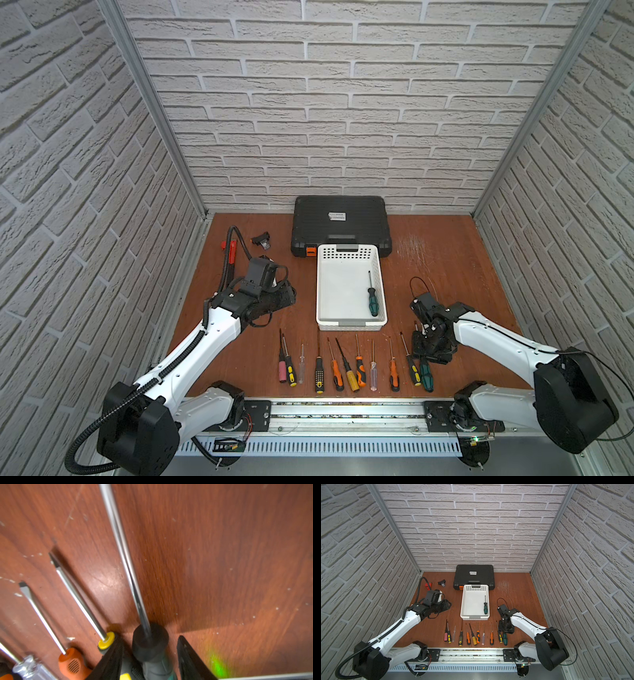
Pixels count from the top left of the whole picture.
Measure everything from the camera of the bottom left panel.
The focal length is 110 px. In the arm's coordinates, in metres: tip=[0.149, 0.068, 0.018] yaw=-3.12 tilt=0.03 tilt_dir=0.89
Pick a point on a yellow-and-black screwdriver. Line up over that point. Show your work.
Yellow-and-black screwdriver: at (106, 642)
Spot straight below the gripper: (149, 632)
Error right in the picture ~ -0.036 m
Error up in the picture ~ 0.003 m
Picture right, in the arm's axes = (cos(yaw), sin(yaw)) = (cos(-3.12), sin(-3.12)) = (-1.000, -0.022)
Picture up, in the arm's axes = (-sin(yaw), cos(yaw)) = (0.022, -1.000)
Move = error right * picture right + error up * picture up = -0.036 * (-1.000, -0.022) + 0.003 * (0.022, -1.000) = (0.036, -0.002) m
Target = tip + move = (0.149, 0.068) + (0.036, -0.002) = (0.185, 0.066) m
Distance to move = sqrt(0.036**2 + (-0.002)**2) = 0.036 m
Already lined up (within 0.02 m)? 0.036 >= 0.02, so no
